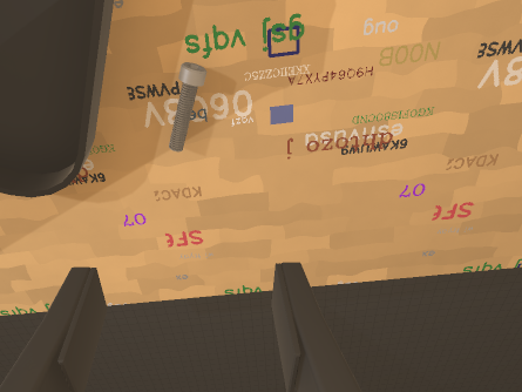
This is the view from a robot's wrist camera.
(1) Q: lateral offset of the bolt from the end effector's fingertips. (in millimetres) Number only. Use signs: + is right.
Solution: -9
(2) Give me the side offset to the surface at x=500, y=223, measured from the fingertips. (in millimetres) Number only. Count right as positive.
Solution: 289
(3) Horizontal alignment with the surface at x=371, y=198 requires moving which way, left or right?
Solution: right
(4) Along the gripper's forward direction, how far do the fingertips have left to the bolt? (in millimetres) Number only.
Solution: 180
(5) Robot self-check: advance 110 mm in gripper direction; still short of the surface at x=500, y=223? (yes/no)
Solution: yes
